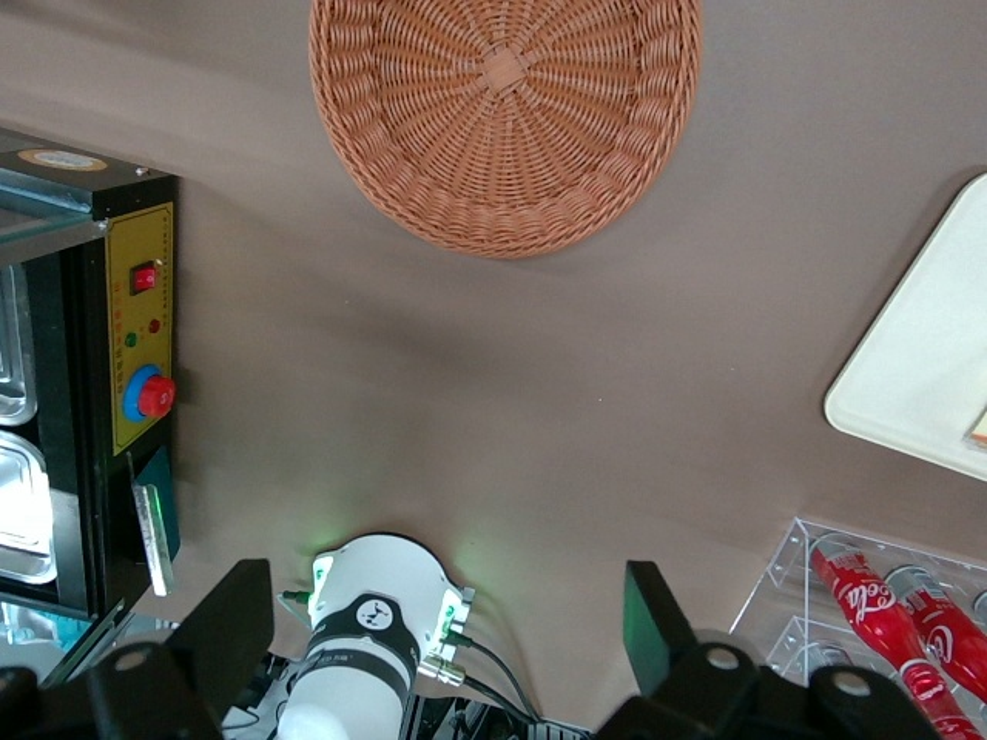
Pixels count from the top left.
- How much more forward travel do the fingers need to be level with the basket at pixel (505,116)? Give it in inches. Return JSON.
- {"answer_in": 14.8}
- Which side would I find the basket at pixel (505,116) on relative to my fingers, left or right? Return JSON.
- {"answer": "right"}
